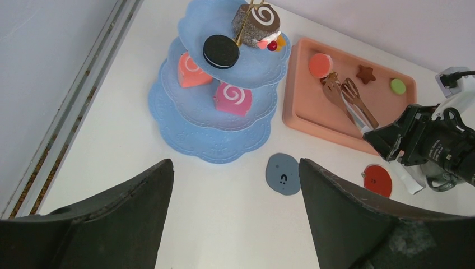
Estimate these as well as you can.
the black cookie at (220, 47) L-R distance from jaws: Left 2 cm
camera range to the black cookie at (220, 47): 30 cm
